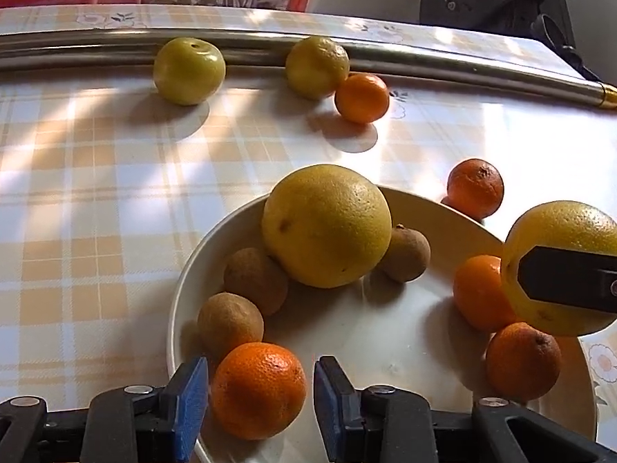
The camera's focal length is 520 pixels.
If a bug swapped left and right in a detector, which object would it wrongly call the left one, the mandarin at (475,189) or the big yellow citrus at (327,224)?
the mandarin
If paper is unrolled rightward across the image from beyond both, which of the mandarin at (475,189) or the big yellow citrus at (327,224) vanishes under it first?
the big yellow citrus
